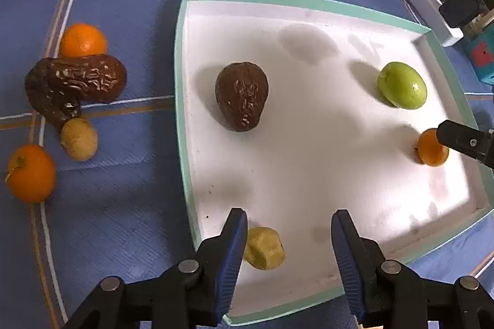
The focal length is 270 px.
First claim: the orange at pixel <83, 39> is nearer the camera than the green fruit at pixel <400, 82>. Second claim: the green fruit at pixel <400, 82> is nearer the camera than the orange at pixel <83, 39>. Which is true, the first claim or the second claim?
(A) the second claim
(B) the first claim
(B)
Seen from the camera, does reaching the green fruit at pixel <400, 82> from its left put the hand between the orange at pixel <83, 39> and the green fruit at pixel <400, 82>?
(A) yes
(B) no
(A)
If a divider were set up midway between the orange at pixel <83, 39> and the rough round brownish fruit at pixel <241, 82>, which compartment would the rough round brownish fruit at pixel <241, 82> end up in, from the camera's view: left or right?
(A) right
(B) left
(A)
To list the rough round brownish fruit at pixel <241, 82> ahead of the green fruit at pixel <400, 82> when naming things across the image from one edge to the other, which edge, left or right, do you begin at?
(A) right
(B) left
(B)
